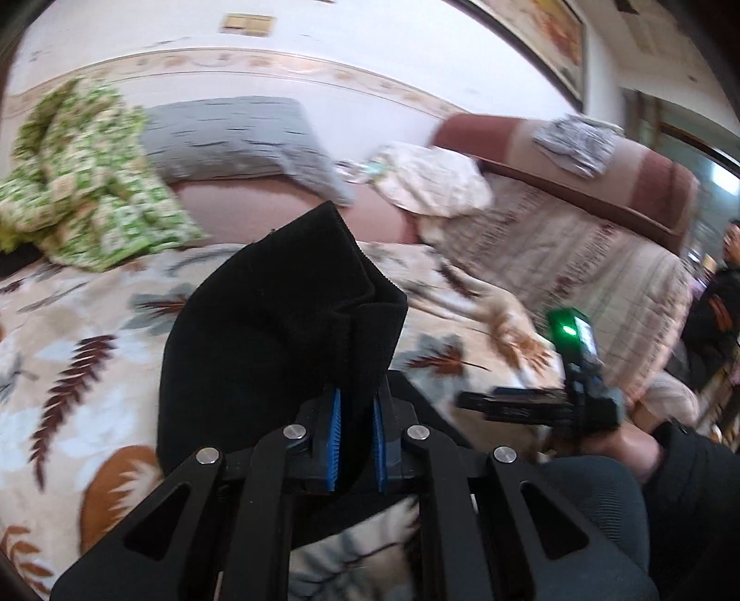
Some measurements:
Query: Tell me: the spot at pixel (121, 352) or the spot at pixel (533, 244), which is nearer the camera?
Result: spot at pixel (121, 352)
Query: Tell me: the spot at pixel (520, 198) or the spot at pixel (515, 93), which is nearer the camera?
Result: spot at pixel (520, 198)
Query: Tell me: the spot at pixel (377, 108) or the spot at pixel (140, 345), which is nearer the camera?
Result: spot at pixel (140, 345)
